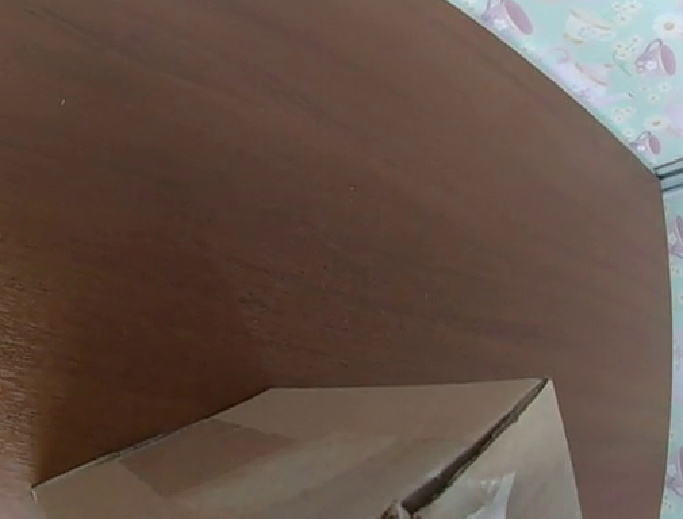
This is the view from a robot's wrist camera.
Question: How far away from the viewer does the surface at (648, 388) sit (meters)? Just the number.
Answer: 0.555

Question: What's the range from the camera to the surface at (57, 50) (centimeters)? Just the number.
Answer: 24.2

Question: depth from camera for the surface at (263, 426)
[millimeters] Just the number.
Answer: 216

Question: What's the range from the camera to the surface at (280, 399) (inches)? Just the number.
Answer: 9.9

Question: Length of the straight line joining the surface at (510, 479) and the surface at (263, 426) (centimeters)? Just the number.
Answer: 11.4

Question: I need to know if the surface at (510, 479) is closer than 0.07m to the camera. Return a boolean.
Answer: false

